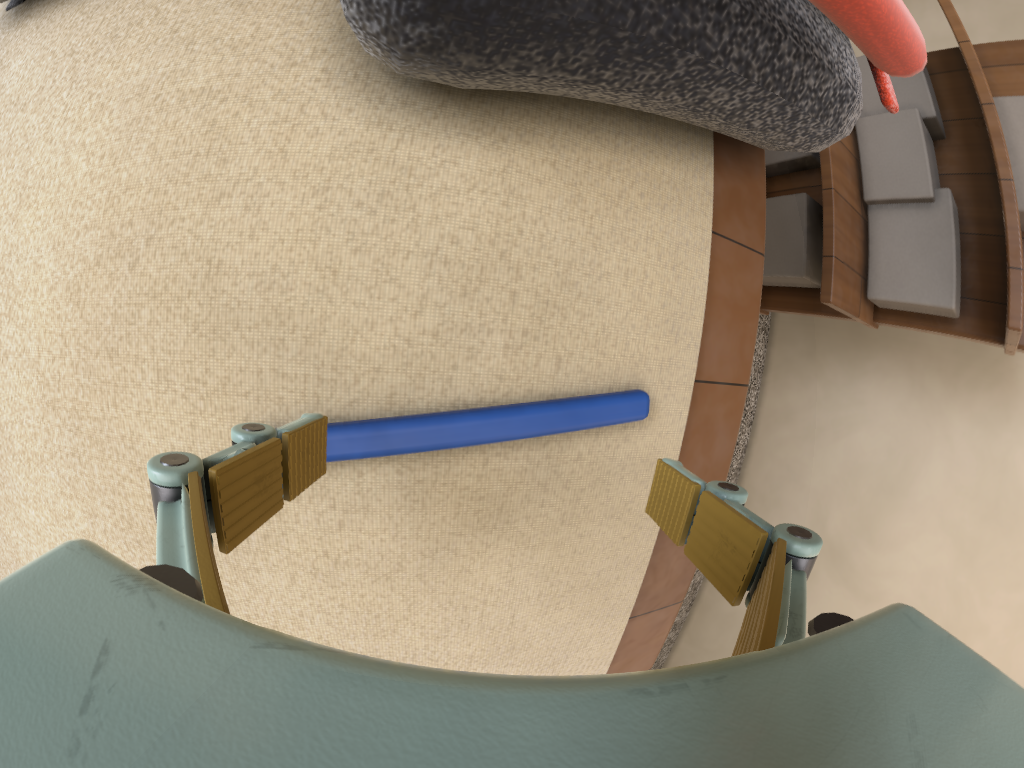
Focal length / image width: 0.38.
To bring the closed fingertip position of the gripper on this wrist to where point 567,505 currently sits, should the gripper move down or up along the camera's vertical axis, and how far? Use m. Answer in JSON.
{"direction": "down", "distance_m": 0.055}

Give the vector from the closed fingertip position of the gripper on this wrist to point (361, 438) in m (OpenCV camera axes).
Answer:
(-0.084, -0.010, 0.035)

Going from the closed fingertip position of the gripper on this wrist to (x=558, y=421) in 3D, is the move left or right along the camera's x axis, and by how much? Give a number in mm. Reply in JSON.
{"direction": "right", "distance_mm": 43}

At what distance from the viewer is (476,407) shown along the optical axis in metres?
0.263

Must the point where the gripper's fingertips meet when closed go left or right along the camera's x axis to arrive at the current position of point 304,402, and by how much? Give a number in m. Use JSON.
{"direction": "left", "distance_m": 0.123}

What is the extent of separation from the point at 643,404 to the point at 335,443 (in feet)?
0.736

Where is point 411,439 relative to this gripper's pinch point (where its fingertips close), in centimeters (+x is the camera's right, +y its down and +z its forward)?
(-5.3, -0.9, 4.5)

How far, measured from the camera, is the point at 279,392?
8.62 inches

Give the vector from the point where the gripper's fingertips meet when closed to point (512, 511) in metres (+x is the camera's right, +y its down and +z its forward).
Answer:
(0.011, 0.054, 0.094)

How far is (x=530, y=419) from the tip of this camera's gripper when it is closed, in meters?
0.074

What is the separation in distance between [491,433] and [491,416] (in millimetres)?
11

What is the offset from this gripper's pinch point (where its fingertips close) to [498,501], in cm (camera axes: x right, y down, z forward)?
(0.0, 4.4, 8.8)

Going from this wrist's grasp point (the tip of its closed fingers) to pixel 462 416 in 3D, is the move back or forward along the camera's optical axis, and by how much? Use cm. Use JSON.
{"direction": "forward", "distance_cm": 5.5}

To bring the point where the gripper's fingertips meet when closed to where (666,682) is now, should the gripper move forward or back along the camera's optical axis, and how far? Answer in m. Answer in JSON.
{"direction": "back", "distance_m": 0.170}

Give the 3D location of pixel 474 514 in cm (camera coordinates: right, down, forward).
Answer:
(-2.8, 9.8, 27.9)

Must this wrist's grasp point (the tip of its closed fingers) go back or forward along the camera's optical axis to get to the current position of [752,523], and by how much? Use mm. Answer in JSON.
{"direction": "back", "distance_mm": 78}

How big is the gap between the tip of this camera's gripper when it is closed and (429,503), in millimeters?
96

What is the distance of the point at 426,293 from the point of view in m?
0.237

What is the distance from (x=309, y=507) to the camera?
239 millimetres
